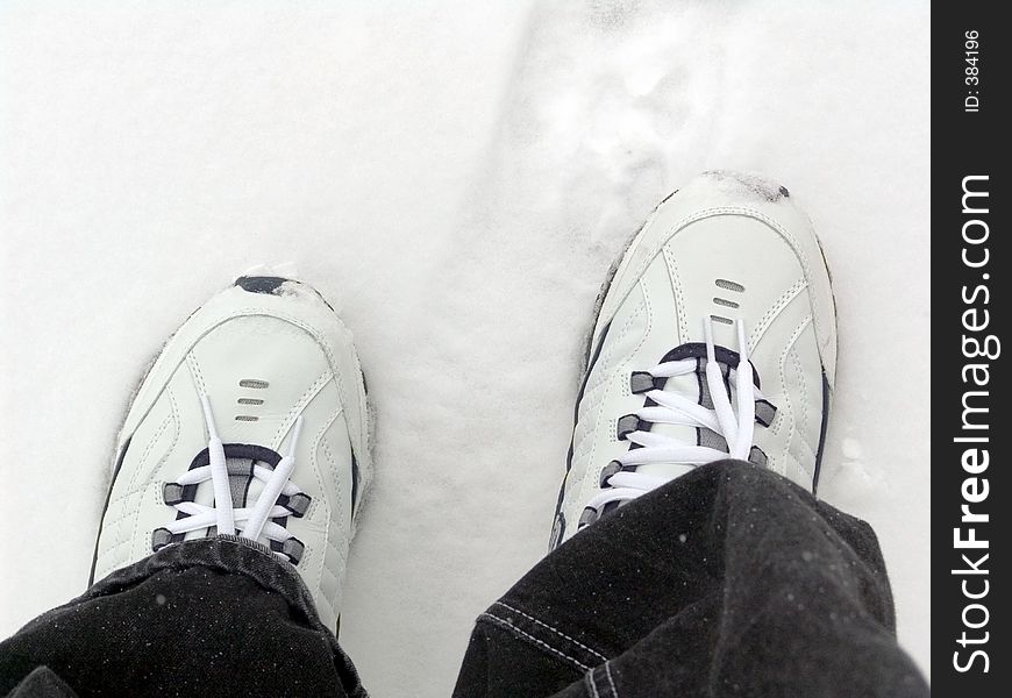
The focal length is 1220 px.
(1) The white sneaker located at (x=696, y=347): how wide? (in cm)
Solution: 11.3
